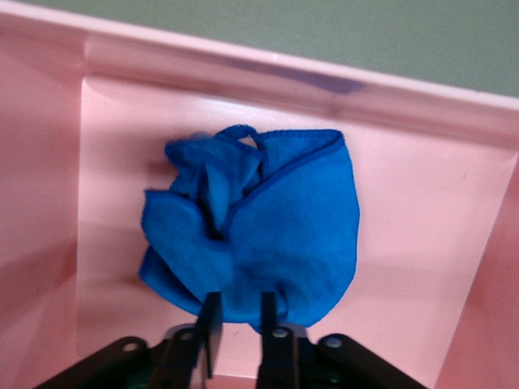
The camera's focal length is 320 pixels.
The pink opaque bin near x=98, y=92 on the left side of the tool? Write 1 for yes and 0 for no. 1
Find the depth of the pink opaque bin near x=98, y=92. It's roughly 19.5 centimeters from the lens.
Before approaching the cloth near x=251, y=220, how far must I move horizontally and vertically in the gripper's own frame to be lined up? It's 0.5 centimeters right and 4.1 centimeters up in the gripper's frame.
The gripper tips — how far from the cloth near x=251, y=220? Approximately 5.3 centimeters.
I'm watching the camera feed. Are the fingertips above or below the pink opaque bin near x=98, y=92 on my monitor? In the photo, the fingertips are below the pink opaque bin near x=98, y=92.
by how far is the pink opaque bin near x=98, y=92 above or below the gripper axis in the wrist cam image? That's 12.0 centimeters up, gripper frame.
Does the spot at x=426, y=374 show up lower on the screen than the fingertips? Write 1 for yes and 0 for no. 1.
